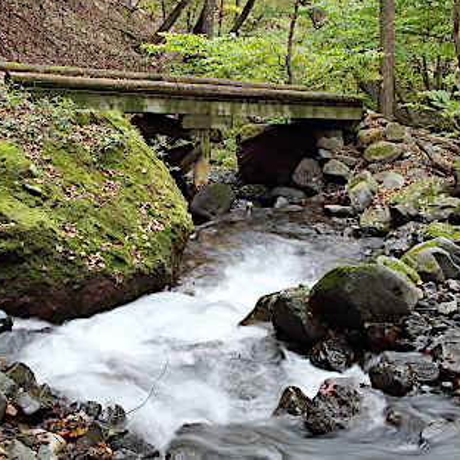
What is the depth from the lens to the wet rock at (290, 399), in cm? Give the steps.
Edge pixels: (278, 401), (311, 401)
Actual size across the view ~ 27.3 cm
Size in the image = 311 - 278 = 33 px
Focal length ~ 520 px
Depth = focal length * actual size / size in the image = 520 * 27.3 / 33 = 430.2 cm
